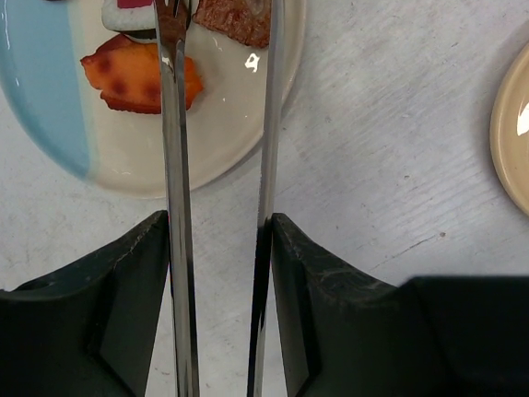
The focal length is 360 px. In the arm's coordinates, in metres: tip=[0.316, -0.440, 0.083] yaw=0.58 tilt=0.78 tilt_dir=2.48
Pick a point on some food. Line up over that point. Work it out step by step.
Food: pixel (234, 3)
Spot straight below the gripper: (259, 190)
Offset right in the image ≈ -0.009 m
Offset up in the image ≈ 0.099 m
Image right, in the arm's axes = (cos(yaw), sin(yaw)) = (cos(0.58), sin(0.58)) = (0.836, 0.548)
Image up, in the arm's axes = (-sin(yaw), cos(yaw)) = (-0.548, 0.836)
Move = offset right × image right + offset up × image up = -0.009 × (0.836, 0.548) + 0.099 × (-0.548, 0.836) = (-0.062, 0.078) m
Goal = tip + move = (0.316, -0.440) + (-0.062, 0.078) = (0.254, -0.362) m
Distance to move = √((-0.062)² + 0.078²) = 0.100 m
Lined up before the move (within 0.02 m)? 0.100 ≥ 0.02, so no
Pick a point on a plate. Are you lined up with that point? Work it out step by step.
Plate: pixel (111, 148)
Spot straight below the gripper: (259, 190)
Offset right in the image ≈ -0.096 m
Offset up in the image ≈ 0.023 m
Image right, in the arm's axes = (cos(yaw), sin(yaw)) = (cos(0.58), sin(0.58)) = (0.836, 0.548)
Image up, in the arm's axes = (-sin(yaw), cos(yaw)) = (-0.548, 0.836)
Move = offset right × image right + offset up × image up = -0.096 × (0.836, 0.548) + 0.023 × (-0.548, 0.836) = (-0.093, -0.033) m
Goal = tip + move = (0.316, -0.440) + (-0.093, -0.033) = (0.223, -0.473) m
Distance to move = √((-0.093)² + (-0.033)²) = 0.099 m
Lined up (within 0.02 m)? 0.099 ≥ 0.02, so no
